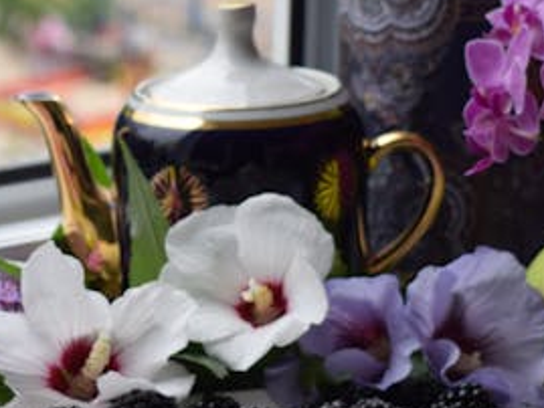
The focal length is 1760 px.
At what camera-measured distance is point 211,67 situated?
2.61 ft

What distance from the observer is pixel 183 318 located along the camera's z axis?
0.74 m

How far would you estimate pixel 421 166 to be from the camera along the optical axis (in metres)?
0.90

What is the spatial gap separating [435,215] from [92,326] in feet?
0.65

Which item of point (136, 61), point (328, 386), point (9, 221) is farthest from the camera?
point (136, 61)

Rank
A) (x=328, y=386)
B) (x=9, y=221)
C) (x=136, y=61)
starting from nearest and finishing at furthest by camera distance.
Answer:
(x=328, y=386)
(x=9, y=221)
(x=136, y=61)

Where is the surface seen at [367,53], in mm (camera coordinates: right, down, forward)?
(48, -76, 902)

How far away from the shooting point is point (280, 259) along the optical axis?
29.5 inches

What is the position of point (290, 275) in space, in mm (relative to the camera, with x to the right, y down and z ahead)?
(8, 31, 749)

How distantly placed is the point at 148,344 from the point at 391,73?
0.23 metres

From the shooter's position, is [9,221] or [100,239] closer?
[100,239]

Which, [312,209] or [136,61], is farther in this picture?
[136,61]

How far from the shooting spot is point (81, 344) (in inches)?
29.2

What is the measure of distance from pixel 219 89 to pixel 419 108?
15 centimetres

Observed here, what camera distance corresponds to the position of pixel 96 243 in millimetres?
817

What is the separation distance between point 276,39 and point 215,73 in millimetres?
282

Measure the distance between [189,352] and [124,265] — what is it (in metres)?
0.07

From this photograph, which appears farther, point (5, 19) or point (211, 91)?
point (5, 19)

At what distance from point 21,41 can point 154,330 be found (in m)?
3.91

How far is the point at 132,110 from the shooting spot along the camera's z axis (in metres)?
0.78

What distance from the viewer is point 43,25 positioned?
462cm

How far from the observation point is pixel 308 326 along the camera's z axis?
0.74m

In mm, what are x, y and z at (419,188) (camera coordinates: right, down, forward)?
(75, -8, 904)
